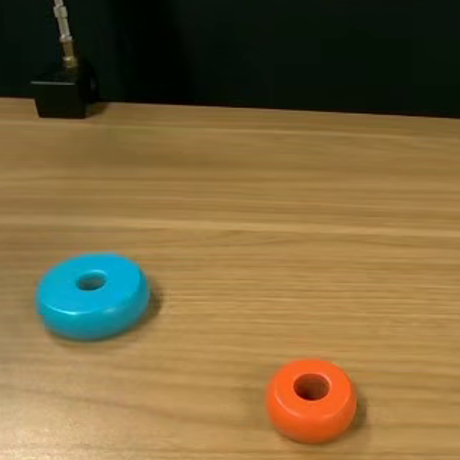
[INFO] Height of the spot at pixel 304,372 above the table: 21 mm
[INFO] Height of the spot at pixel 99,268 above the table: 20 mm
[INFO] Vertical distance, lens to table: 223 mm
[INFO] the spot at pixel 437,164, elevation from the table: 0 mm
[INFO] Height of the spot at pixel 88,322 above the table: 15 mm
